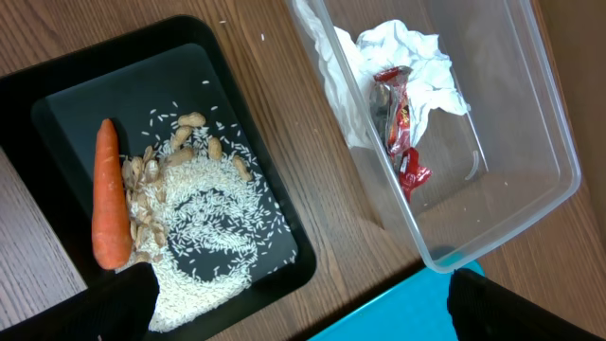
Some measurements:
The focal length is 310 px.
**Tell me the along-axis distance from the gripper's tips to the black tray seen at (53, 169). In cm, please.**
18

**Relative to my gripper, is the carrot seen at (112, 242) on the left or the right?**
left

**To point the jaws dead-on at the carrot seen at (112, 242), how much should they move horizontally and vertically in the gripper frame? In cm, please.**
17 left, 10 down

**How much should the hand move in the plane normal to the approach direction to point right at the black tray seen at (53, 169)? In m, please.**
0.23 left, 0.05 down

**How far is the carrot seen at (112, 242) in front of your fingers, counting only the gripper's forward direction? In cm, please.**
14

